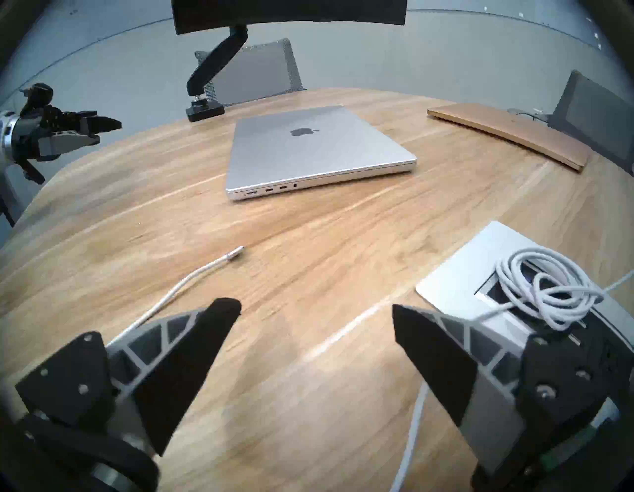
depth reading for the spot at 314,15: 55.2 cm
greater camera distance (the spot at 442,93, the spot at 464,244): The spot at 442,93
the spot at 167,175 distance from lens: 33.4 cm
